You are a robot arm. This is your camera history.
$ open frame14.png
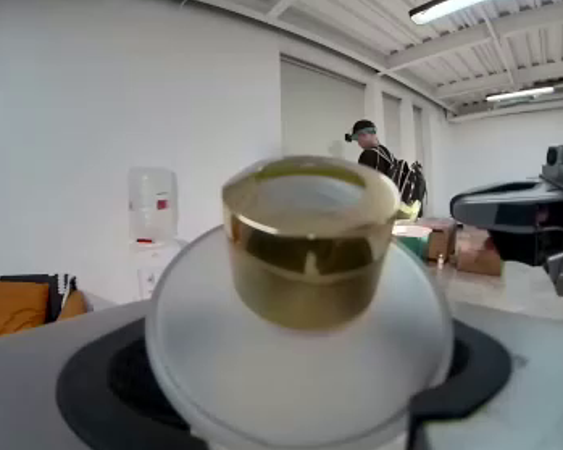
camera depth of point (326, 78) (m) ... 2.6
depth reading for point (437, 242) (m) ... 3.0
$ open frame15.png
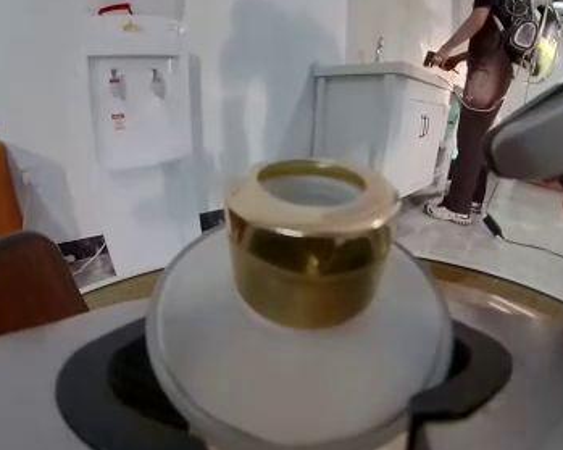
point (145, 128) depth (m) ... 0.6
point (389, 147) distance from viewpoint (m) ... 1.0
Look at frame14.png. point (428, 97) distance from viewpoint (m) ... 3.7
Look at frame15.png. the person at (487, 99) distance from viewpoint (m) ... 0.8
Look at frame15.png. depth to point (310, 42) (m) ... 1.0
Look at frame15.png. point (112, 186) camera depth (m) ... 0.6
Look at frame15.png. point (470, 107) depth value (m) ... 0.9
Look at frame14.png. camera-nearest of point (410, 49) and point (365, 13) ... point (365, 13)
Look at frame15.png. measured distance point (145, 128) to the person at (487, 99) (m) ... 1.4
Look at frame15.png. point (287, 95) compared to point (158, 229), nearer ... point (158, 229)
